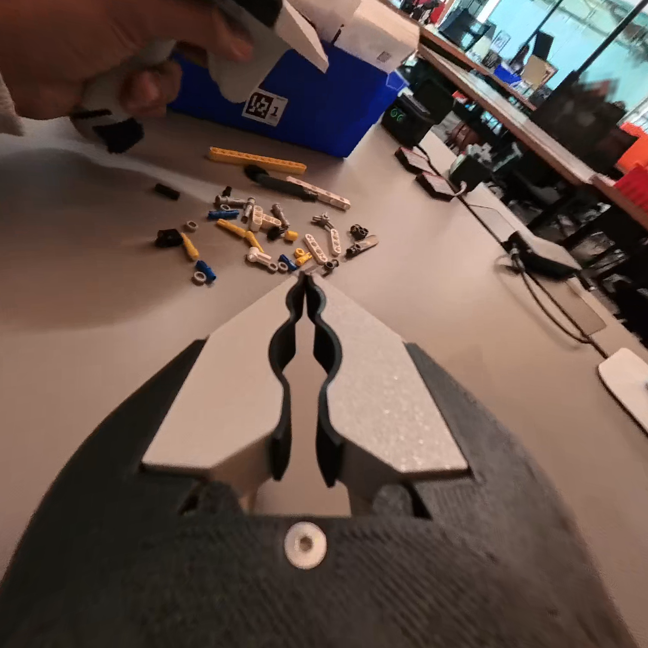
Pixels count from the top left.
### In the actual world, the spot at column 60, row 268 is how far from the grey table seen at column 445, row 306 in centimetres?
29.9 cm.

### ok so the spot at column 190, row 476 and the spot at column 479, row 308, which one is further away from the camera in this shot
The spot at column 479, row 308.

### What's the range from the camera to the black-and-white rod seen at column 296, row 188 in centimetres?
30.9 cm.

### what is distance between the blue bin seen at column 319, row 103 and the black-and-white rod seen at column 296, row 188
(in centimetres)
11.0 cm.

